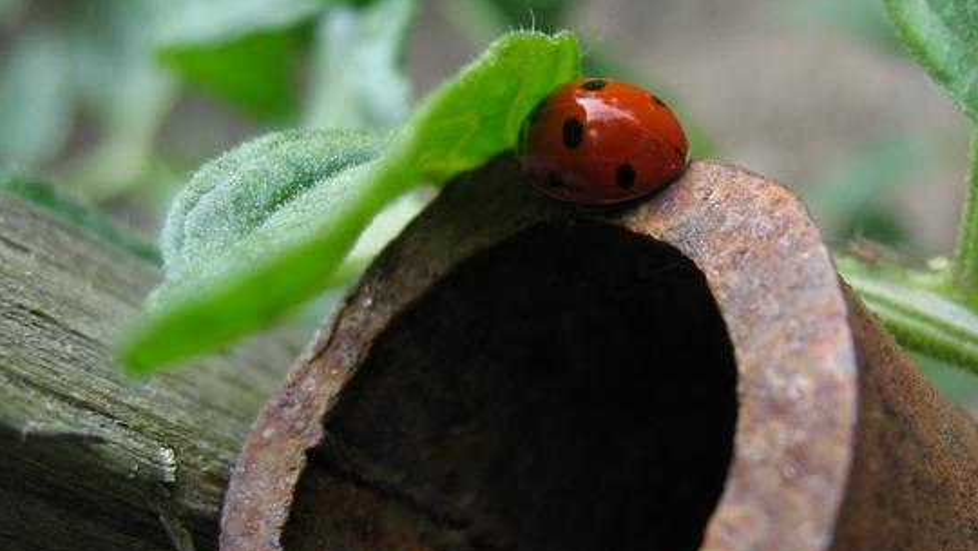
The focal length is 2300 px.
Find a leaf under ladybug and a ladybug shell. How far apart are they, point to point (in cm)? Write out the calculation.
Leaf under ladybug: pixel (325, 200), depth: about 9.4 cm
Ladybug shell: pixel (602, 142), depth: about 9.6 cm
Gap across the image: about 1.2 cm
Depth gap = 9.6 - 9.4 = 0.2 cm
Total distance = sqrt(gap across the image^2 + depth gap^2) = sqrt(1.2^2 + 0.2^2) = 1.2 cm
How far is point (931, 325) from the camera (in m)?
0.107
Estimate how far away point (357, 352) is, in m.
0.099
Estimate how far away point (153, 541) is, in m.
0.104
